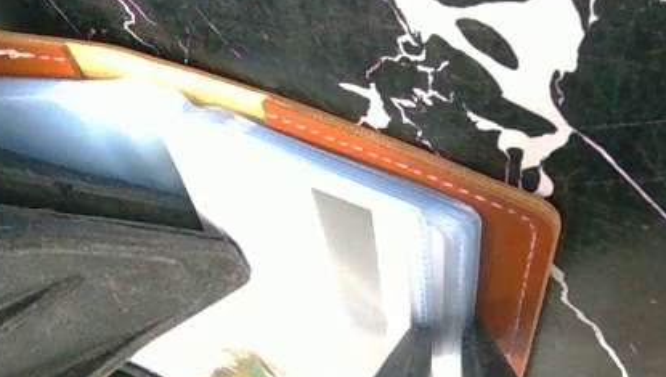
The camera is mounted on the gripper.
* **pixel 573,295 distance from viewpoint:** 12.5 centimetres.
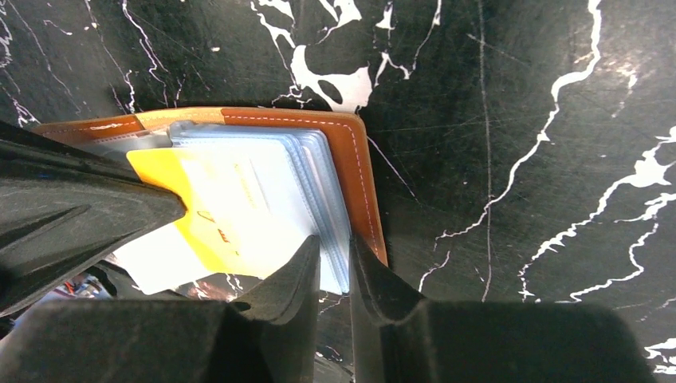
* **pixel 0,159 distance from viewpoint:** 11.6 centimetres.
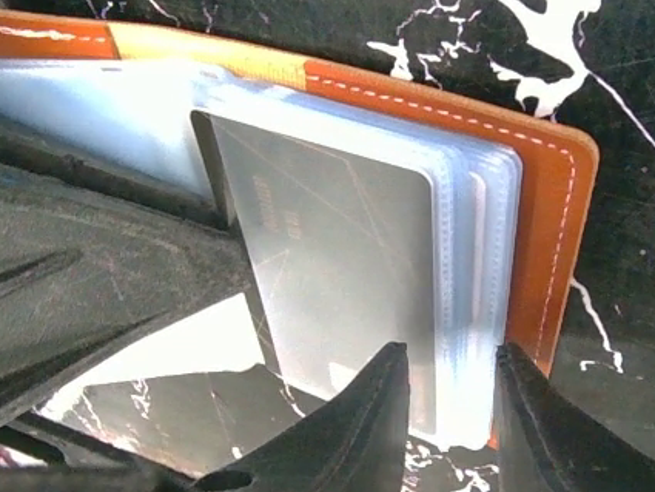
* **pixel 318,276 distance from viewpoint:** 15.5 centimetres.
